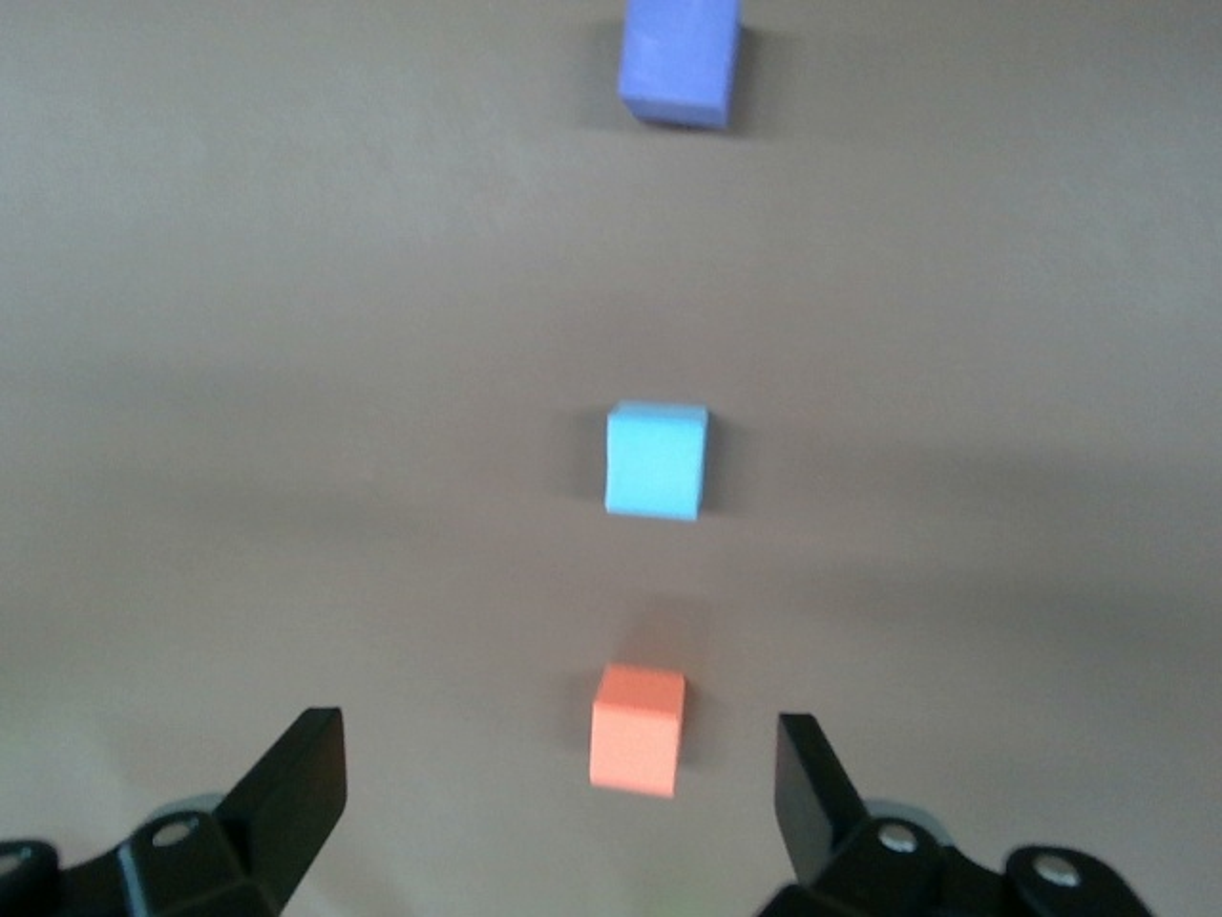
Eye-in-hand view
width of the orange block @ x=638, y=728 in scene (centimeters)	6
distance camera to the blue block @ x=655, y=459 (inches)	18
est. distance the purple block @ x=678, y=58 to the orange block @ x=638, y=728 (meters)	0.43
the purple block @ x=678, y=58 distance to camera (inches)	16
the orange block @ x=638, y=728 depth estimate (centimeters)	52
